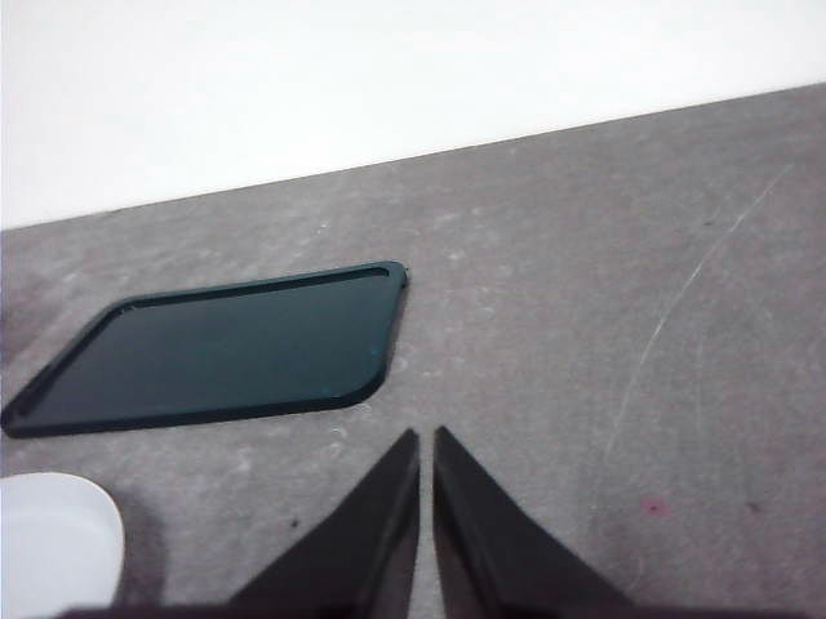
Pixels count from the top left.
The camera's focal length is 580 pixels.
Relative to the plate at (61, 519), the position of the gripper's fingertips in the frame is higher.
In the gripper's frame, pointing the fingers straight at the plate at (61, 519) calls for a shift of 184 mm left and 135 mm down.
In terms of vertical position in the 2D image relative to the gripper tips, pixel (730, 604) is further down.
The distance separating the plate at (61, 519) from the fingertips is 264 mm.
